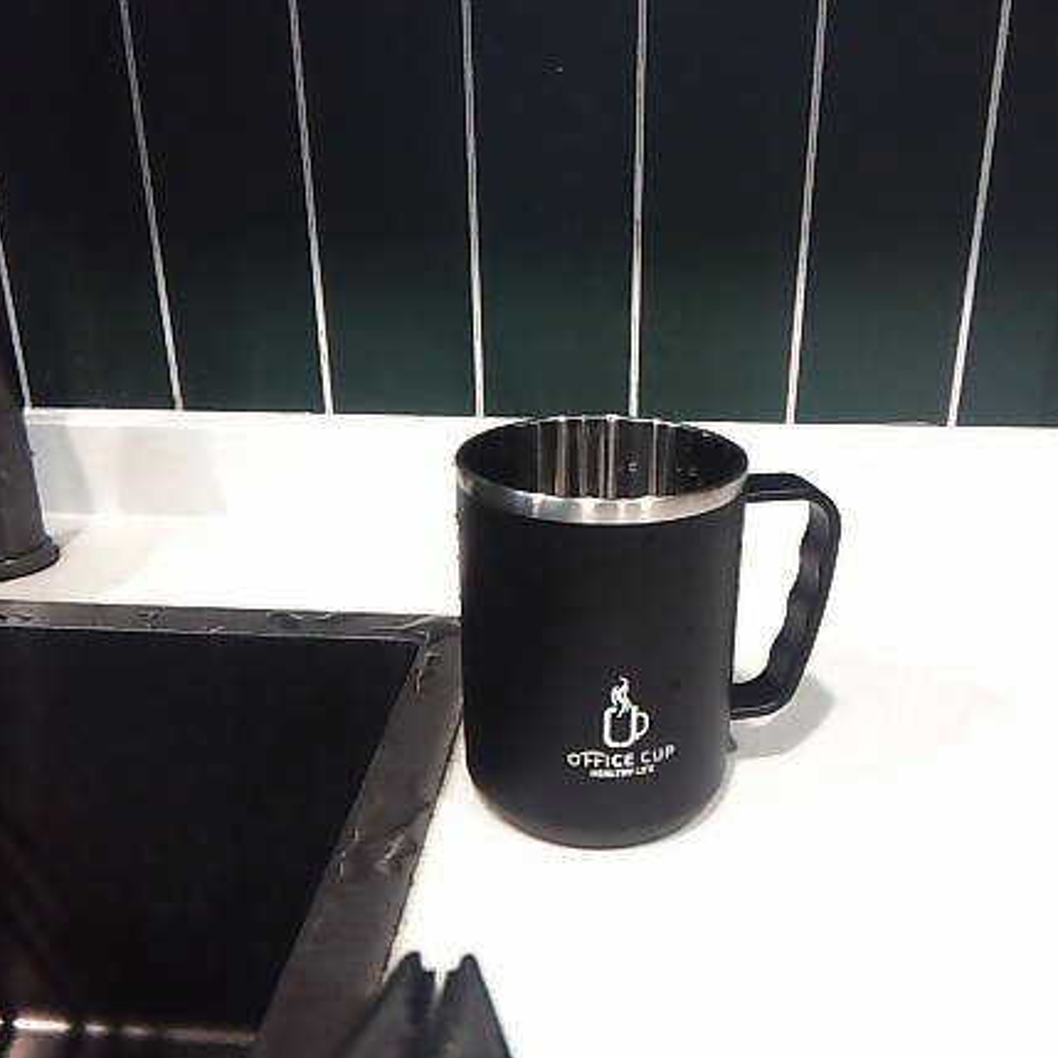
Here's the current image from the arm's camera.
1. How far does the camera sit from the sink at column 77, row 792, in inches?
It's about 19.1 in away.
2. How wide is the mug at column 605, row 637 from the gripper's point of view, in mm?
Around 114 mm across.
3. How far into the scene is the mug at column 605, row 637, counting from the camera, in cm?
29.9 cm.
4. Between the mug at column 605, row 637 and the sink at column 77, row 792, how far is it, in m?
I'd say 0.298 m.
